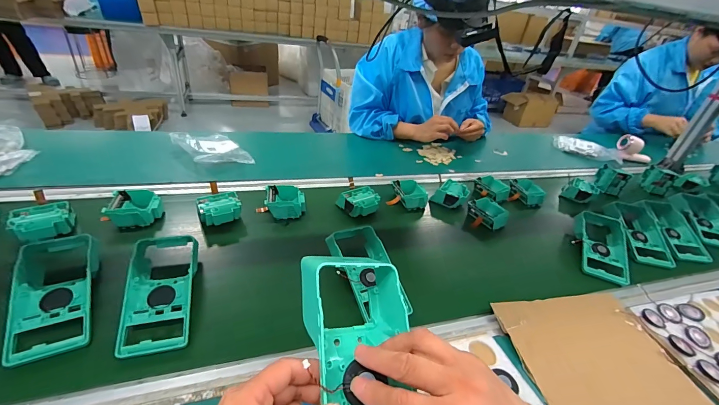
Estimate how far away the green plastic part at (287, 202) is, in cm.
69.3
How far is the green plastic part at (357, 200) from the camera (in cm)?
71.2
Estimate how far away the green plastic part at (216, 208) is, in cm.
63.9
